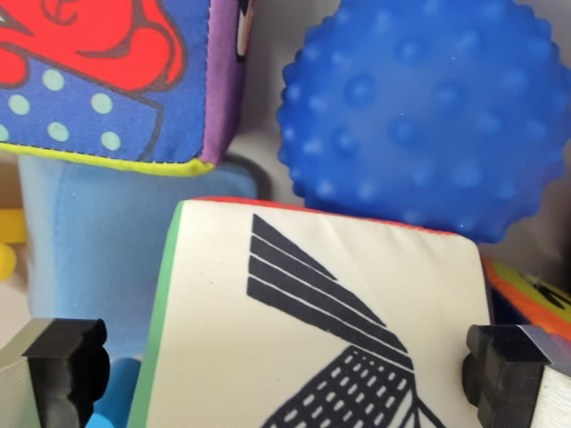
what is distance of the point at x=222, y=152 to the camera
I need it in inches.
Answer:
5.0 inches
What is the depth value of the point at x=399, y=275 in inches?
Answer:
4.2 inches
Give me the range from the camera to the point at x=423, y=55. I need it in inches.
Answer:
4.3 inches
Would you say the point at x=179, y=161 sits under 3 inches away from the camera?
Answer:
no
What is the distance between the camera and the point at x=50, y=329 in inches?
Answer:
4.0 inches
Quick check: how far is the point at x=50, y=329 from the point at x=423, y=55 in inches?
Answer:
4.2 inches
